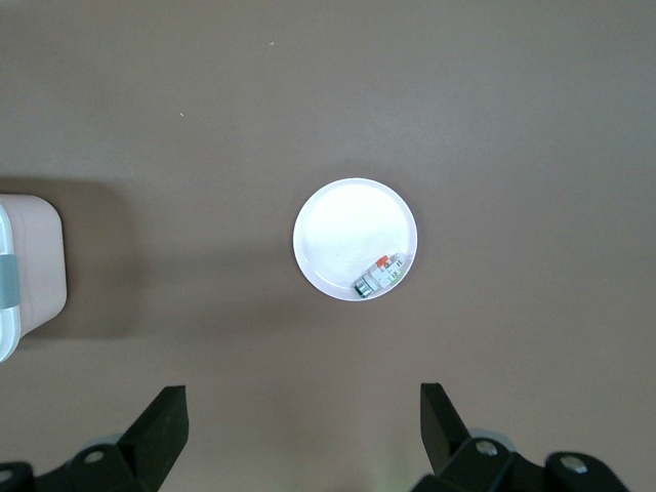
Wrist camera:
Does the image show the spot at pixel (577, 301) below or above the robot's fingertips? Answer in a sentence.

The spot at pixel (577, 301) appears above the robot's fingertips in the image.

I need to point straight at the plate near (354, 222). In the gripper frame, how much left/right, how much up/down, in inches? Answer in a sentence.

The alignment correction needed for the plate near (354, 222) in the end effector's frame is 2.0 inches to the right and 1.8 inches up.

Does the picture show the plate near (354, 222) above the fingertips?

Yes.

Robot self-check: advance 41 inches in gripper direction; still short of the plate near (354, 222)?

no

